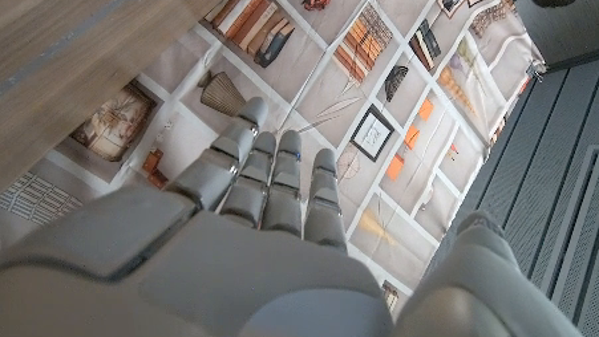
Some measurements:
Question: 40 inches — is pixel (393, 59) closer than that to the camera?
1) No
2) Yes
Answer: 2

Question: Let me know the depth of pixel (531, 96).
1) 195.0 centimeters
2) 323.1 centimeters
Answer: 1

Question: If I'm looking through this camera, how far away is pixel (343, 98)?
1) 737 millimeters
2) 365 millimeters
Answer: 1

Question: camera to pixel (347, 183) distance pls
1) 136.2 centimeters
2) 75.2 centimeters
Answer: 2

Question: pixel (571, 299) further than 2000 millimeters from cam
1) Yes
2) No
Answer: 2

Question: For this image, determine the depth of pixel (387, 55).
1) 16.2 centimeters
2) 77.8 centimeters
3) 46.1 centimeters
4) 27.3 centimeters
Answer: 2

